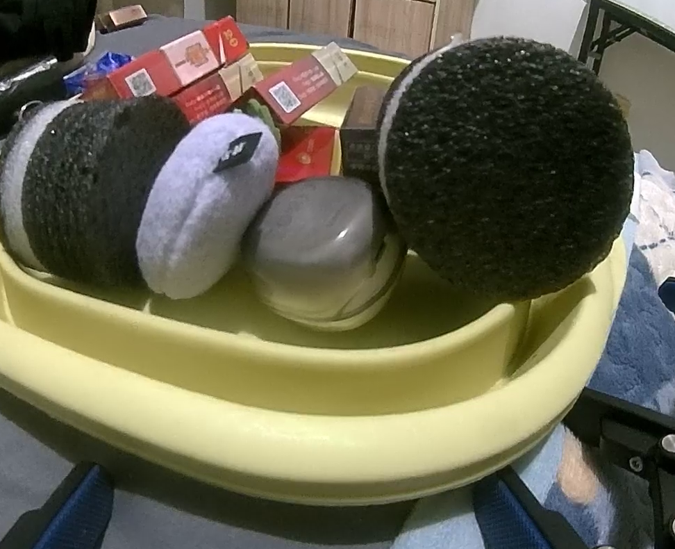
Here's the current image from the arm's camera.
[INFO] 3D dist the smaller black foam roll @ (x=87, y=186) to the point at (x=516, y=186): 10.9 cm.
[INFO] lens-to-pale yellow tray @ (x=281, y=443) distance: 7.0 cm.
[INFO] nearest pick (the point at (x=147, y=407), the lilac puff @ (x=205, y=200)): The point at (x=147, y=407).
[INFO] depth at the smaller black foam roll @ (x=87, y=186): 9.9 cm.
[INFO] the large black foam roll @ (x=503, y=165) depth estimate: 9.4 cm.
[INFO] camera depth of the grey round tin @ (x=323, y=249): 11.3 cm.
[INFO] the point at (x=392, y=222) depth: 12.3 cm.
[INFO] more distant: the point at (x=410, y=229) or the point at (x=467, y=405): The point at (x=410, y=229).
